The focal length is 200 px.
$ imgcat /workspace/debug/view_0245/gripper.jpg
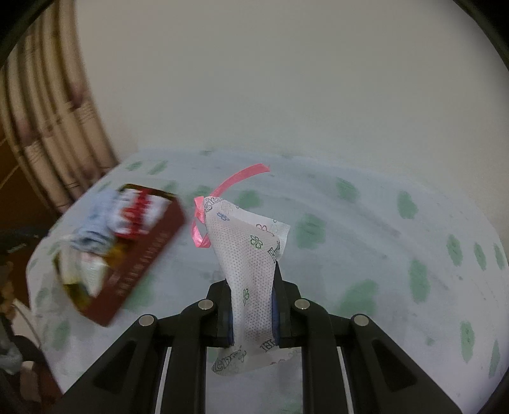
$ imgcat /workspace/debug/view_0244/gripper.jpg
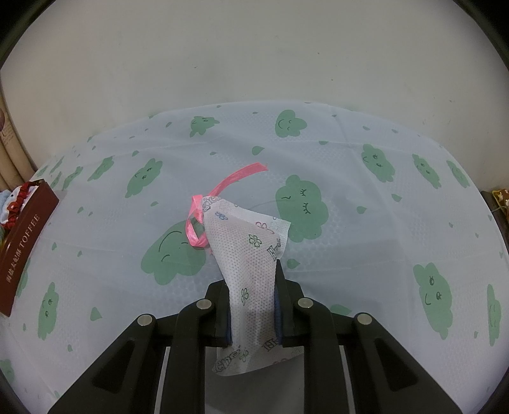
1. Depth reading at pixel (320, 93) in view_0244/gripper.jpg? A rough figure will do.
10 in
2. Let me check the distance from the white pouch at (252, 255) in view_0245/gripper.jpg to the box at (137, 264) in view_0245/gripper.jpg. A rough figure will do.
9 in
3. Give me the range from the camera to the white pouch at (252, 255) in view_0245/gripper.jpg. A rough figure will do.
4 in
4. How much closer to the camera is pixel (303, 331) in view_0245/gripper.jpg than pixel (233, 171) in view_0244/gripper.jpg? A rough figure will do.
5 in
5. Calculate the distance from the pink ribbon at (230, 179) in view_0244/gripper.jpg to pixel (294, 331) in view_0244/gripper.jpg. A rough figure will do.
5 in
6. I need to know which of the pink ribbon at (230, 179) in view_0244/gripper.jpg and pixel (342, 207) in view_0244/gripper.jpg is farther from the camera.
The pink ribbon at (230, 179) in view_0244/gripper.jpg
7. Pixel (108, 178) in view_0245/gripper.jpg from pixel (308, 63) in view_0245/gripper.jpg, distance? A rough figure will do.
25 in
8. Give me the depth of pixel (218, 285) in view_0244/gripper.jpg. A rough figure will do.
4 in
